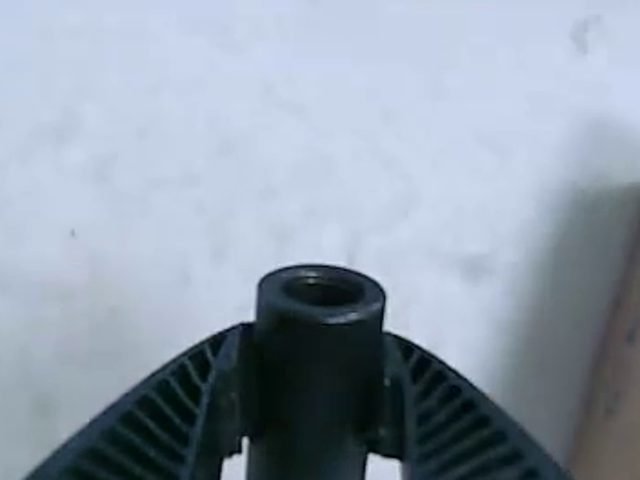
The z-distance from the camera to the point at (86, 411) is 20.9 cm.
The range from the camera to the point at (424, 177) is 27.3 cm.
The direct distance between the point at (86, 411) and the point at (186, 306) works out to 3.9 cm.
The z-distance from the camera to the point at (411, 370) is 12.2 cm.
In the real scene, the point at (537, 290) and the point at (424, 177) are separated by 5.3 cm, point to point.
The estimated depth of the point at (186, 306) from the camera is 23.1 cm.
